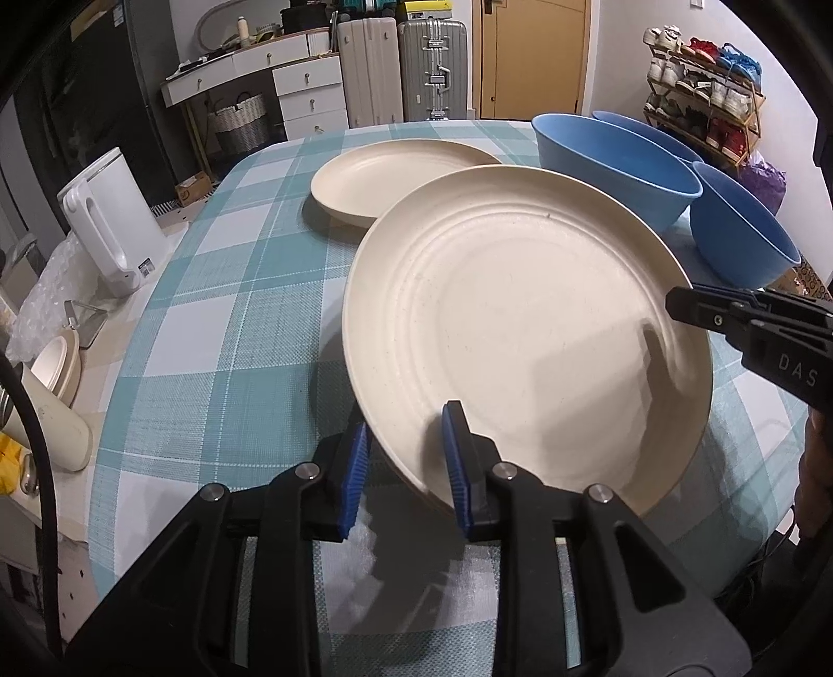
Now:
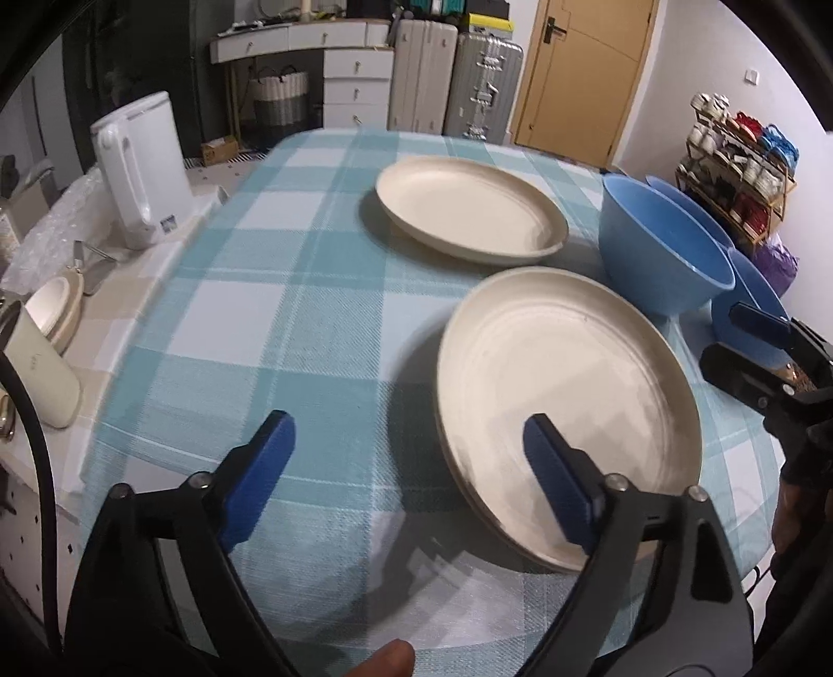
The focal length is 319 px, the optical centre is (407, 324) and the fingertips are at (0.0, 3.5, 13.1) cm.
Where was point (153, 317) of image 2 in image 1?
[131, 349]
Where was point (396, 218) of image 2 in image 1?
[330, 209]
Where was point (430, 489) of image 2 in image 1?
[373, 462]
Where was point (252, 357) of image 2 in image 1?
[210, 364]
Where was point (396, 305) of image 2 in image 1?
[335, 290]
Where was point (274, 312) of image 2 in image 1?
[227, 320]
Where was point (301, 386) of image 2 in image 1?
[250, 381]
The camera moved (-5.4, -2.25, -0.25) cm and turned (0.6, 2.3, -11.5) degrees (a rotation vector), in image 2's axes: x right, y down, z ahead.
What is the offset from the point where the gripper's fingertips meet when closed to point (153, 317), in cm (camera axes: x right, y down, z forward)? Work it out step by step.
Same point in image 1: (131, 349)
Lens distortion: too large to triangulate
Depth by eye ≈ 21.7 cm
Right of the camera ≈ -22.5 cm
Down from the camera ≈ -0.6 cm
Offset = (right, down, depth) − fingertips = (-22.5, -0.6, 21.7) − (0.0, 3.5, 13.1) = (-22.5, -4.1, 8.6) cm
Between the fingers? no
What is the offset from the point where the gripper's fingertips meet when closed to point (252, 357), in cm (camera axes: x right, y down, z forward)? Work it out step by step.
Same point in image 1: (210, 364)
Lens distortion: too large to triangulate
Depth by eye ≈ 20.9 cm
Right of the camera ≈ -11.1 cm
Down from the camera ≈ 2.4 cm
Offset = (right, down, depth) − fingertips = (-11.1, 2.4, 20.9) − (0.0, 3.5, 13.1) = (-11.1, -1.1, 7.8) cm
Between the fingers? no
